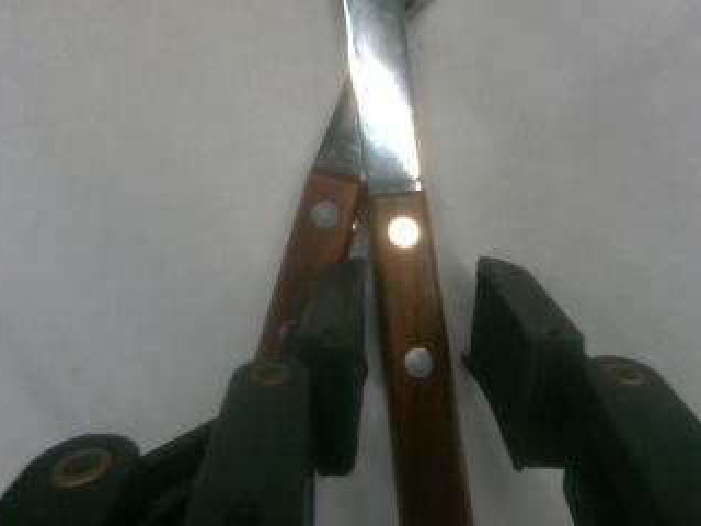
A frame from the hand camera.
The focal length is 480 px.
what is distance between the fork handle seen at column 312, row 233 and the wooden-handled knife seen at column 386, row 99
3.2 centimetres
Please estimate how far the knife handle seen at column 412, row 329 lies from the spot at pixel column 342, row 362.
2.2 centimetres
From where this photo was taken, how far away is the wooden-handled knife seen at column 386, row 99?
9.3 centimetres
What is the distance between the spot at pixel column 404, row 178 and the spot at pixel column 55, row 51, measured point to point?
9.8 centimetres
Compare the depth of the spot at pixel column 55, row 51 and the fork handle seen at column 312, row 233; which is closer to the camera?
the fork handle seen at column 312, row 233
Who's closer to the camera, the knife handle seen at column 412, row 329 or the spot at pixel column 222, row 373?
the knife handle seen at column 412, row 329
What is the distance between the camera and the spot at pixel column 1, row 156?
12.3 centimetres
